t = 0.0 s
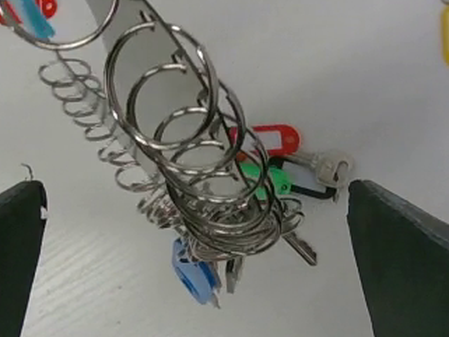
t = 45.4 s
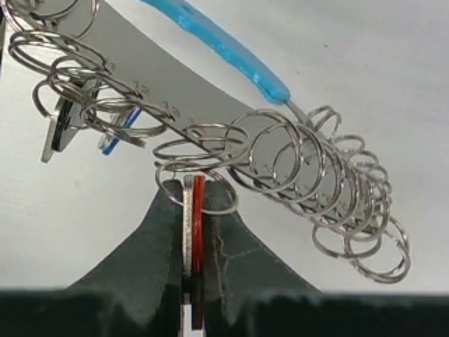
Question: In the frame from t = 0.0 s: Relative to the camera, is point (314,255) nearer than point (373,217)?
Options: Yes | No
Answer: No

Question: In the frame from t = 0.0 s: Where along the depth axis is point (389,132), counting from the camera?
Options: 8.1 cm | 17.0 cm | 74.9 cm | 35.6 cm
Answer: 35.6 cm

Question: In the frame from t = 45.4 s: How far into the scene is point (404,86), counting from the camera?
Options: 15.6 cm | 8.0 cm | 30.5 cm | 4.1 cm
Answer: 30.5 cm

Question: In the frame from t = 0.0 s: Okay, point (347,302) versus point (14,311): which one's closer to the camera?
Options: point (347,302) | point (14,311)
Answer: point (14,311)

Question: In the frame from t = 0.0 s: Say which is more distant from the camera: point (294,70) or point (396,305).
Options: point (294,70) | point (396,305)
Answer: point (294,70)

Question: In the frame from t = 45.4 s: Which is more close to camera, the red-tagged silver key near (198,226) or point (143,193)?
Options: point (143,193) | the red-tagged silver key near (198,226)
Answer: the red-tagged silver key near (198,226)

